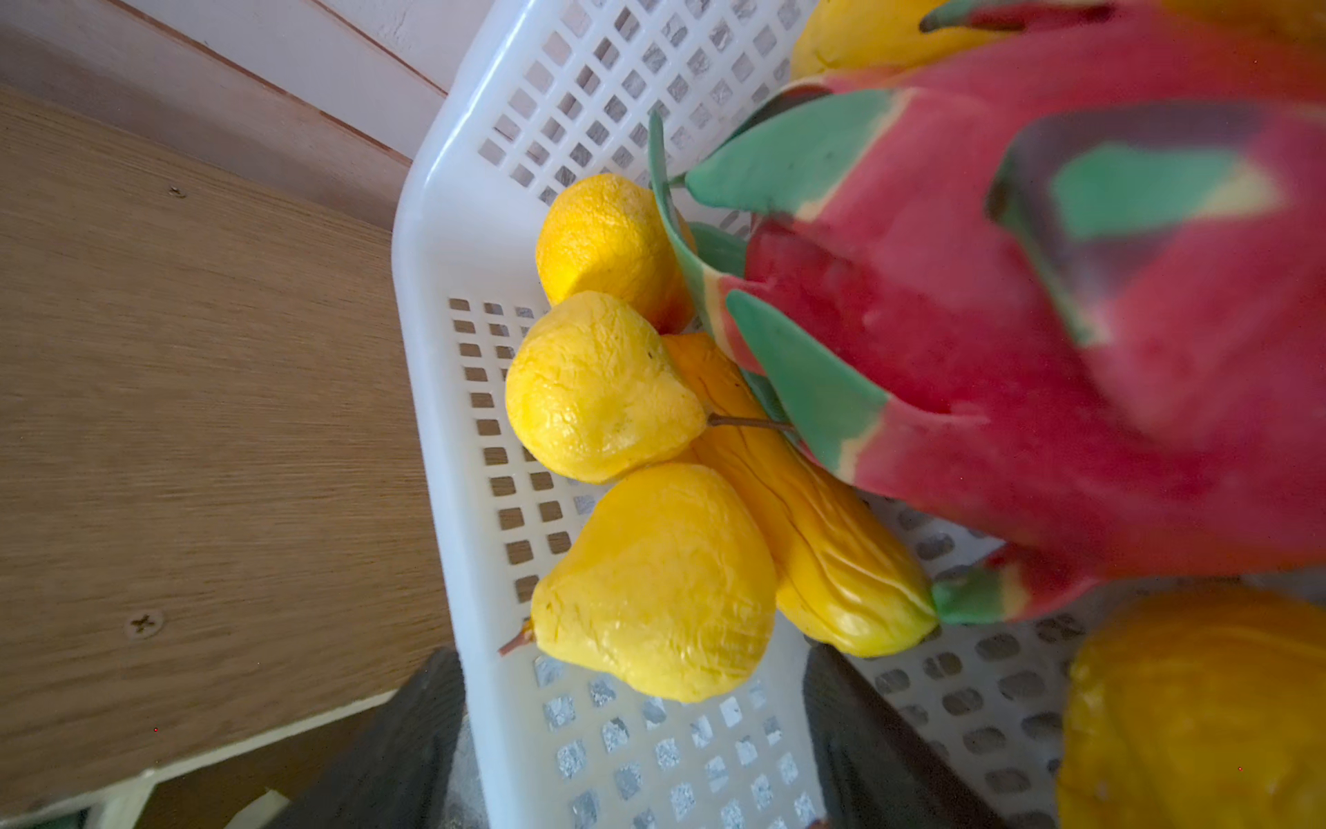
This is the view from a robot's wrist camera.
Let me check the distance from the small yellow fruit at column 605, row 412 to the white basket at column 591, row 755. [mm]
roughly 83 mm
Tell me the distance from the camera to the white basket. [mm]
roughly 120 mm
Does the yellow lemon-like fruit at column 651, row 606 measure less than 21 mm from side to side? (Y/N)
N
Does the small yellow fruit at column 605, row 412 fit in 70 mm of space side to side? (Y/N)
Y
